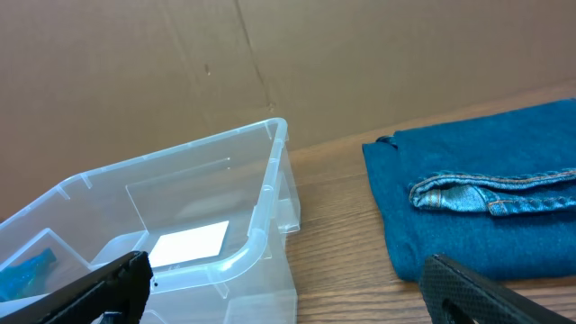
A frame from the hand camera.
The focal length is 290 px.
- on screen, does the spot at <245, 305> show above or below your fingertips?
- In the frame, the spot at <245, 305> is below the fingertips.
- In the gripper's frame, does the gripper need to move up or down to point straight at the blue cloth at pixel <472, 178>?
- The gripper should go down.
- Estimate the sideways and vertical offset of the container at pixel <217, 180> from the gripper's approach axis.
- It's 11.0 cm to the left and 14.9 cm down.
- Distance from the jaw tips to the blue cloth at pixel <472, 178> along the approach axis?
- Close to 17.6 cm.
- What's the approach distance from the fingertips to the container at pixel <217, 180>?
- About 33.5 cm.
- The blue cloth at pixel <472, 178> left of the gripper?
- No
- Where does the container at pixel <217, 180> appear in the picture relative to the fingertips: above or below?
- The container at pixel <217, 180> appears above the fingertips in the picture.
